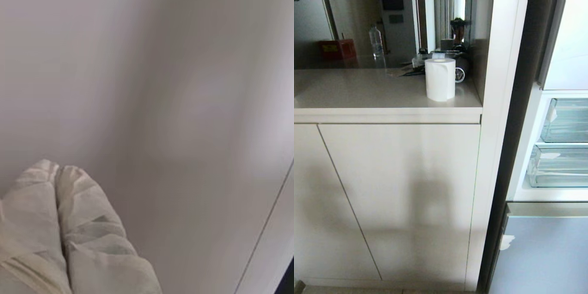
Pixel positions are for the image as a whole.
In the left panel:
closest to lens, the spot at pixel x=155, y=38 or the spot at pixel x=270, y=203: spot at pixel x=155, y=38
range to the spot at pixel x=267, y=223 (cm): 84.9
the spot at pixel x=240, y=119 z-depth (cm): 71.5
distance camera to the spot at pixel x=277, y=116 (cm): 72.8
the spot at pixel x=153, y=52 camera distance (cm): 62.6
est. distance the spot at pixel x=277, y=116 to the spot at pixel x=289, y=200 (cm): 14.9
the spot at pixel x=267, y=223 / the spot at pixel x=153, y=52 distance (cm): 34.1
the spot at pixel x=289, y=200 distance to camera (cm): 82.6
